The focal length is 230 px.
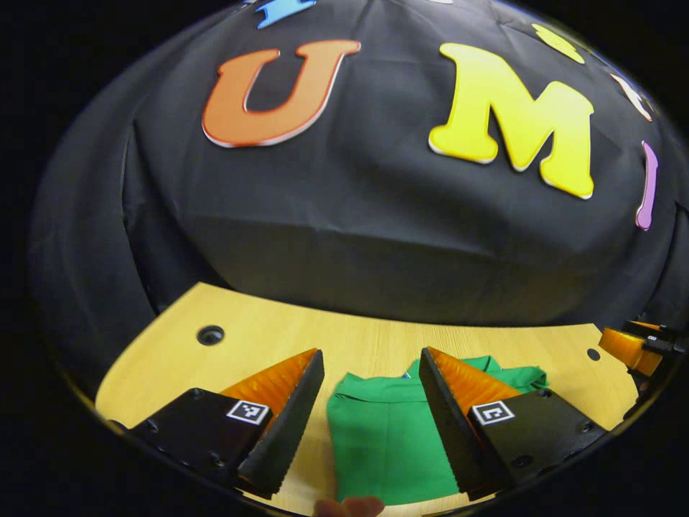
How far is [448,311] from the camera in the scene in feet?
1.237

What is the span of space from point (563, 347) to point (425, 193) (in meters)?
0.464

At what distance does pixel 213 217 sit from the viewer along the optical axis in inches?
14.59

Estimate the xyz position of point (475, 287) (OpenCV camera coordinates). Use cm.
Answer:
(22.2, 5.7, 34.3)

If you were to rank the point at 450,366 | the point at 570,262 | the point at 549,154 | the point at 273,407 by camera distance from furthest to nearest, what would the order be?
the point at 570,262, the point at 549,154, the point at 450,366, the point at 273,407

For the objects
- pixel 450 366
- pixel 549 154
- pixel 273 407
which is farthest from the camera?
pixel 549 154

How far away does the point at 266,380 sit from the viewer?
0.097 metres

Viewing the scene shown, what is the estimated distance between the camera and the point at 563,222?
10.00 inches

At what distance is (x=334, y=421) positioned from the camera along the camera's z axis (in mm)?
207

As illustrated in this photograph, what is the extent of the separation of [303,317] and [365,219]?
0.713ft

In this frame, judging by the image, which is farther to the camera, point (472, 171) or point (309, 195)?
point (309, 195)

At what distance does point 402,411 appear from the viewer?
0.726ft

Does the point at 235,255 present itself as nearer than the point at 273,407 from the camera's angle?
No

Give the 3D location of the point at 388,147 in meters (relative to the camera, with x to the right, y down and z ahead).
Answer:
(0.057, -0.180, 0.287)

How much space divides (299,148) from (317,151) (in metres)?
0.030

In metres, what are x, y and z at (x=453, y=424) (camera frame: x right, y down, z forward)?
(0.040, 0.075, 0.060)

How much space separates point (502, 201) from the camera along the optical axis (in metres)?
0.272

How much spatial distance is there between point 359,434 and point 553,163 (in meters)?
0.522

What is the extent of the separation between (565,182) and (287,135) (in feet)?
1.531

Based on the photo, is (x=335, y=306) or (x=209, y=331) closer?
(x=209, y=331)

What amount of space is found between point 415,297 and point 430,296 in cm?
2.5

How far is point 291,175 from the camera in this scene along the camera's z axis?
1.077 feet

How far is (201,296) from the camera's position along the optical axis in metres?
0.396
